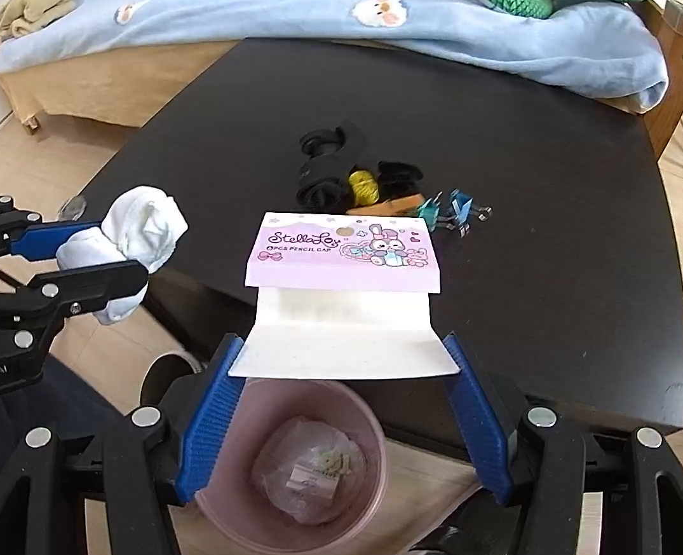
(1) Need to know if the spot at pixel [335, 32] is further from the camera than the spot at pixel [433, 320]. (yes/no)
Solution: Yes
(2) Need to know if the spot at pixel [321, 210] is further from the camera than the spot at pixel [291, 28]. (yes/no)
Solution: No
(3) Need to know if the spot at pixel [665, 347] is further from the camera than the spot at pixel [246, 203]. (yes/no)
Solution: No
